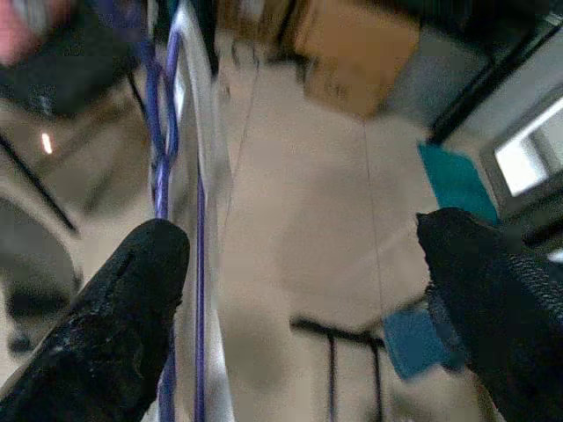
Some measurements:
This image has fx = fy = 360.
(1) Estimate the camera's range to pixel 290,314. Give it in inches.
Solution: 38.1 inches
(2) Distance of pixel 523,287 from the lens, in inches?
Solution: 2.5 inches
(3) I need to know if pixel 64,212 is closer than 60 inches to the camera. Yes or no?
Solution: yes
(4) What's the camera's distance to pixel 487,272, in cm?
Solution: 7.2 centimeters
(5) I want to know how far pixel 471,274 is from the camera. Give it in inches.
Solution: 3.0 inches
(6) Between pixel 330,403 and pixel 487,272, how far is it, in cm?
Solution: 93.1 centimeters
